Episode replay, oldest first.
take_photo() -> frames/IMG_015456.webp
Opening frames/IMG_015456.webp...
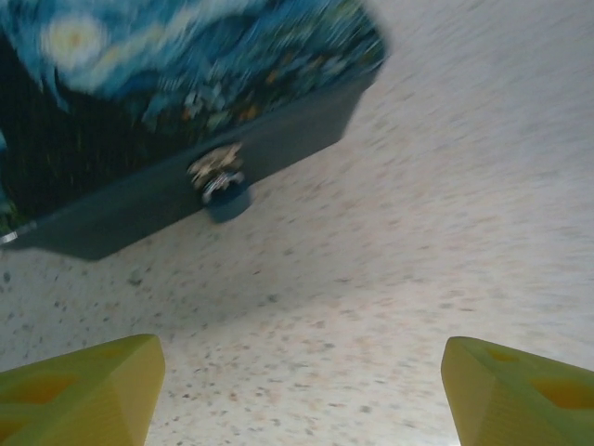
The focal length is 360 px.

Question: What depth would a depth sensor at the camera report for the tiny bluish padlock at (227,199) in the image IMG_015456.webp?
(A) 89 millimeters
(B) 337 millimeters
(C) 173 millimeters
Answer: C

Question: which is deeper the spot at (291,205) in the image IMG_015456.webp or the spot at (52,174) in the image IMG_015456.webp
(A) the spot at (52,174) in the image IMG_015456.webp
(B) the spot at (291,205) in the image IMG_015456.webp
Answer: B

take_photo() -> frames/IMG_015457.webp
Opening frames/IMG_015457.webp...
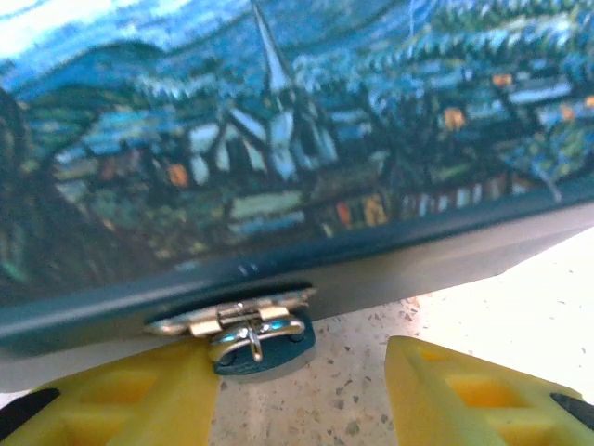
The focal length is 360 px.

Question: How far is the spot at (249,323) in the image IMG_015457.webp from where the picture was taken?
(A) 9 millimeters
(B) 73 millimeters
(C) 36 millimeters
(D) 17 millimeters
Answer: B

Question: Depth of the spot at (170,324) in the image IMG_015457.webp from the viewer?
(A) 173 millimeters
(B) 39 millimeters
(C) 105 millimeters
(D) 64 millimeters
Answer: D

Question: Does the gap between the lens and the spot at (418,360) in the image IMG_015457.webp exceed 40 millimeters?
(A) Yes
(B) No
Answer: A

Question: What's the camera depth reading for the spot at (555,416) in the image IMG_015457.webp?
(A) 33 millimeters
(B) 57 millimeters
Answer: B

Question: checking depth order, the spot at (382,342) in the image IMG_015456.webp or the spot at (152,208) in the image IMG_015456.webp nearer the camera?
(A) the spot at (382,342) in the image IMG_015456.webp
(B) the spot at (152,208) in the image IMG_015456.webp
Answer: B

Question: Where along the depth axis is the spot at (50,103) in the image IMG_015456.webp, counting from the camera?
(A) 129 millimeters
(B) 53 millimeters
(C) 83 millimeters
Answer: A

